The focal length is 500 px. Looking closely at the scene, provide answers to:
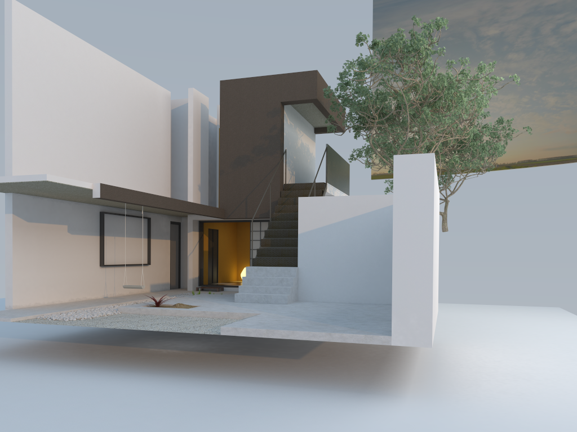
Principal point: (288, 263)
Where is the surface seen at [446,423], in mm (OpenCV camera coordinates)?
(1653, 1686, 5204)

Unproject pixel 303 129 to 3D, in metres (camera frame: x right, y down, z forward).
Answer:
(0.45, -4.06, 15.13)

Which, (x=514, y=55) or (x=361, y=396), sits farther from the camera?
(x=514, y=55)

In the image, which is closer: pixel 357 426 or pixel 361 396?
pixel 357 426

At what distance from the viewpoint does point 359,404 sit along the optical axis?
19.3ft

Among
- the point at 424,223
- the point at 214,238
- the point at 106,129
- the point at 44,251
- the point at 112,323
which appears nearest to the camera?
the point at 424,223

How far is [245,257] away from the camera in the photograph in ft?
56.3

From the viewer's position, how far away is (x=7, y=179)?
26.2 feet

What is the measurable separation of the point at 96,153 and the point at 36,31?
2.70m

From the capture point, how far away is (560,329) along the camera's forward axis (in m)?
11.9

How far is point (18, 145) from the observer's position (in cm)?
943

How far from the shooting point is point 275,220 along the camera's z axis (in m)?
12.4

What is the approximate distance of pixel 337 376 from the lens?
7190 millimetres

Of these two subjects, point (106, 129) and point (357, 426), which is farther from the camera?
point (106, 129)

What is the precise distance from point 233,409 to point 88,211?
741 centimetres

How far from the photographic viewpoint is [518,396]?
20.5ft

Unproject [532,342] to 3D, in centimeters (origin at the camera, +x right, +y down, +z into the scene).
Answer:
(498, 163, 1017)

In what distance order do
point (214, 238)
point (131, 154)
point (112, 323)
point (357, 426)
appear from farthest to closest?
point (214, 238), point (131, 154), point (112, 323), point (357, 426)

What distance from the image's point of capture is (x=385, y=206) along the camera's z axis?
33.3 ft

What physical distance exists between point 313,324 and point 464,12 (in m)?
21.0

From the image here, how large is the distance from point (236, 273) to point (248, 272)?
21.1ft

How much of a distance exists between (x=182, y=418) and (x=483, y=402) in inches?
139

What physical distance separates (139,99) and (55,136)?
3.38 metres
